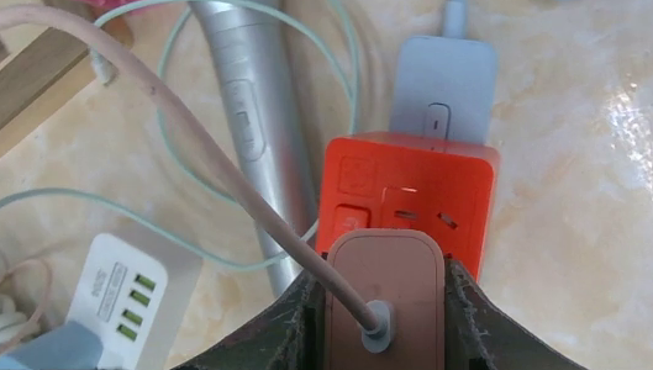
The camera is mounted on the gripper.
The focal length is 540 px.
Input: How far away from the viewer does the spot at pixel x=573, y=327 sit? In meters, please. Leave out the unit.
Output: 0.249
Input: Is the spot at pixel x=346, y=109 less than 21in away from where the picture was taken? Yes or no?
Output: yes
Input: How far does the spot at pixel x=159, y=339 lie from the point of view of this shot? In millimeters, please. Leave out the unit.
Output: 313
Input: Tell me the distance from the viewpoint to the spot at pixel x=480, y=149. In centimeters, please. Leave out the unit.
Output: 20.4
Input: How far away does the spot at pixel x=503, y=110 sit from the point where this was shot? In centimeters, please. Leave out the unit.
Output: 25.0
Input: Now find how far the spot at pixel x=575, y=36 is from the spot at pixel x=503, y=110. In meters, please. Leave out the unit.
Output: 0.047
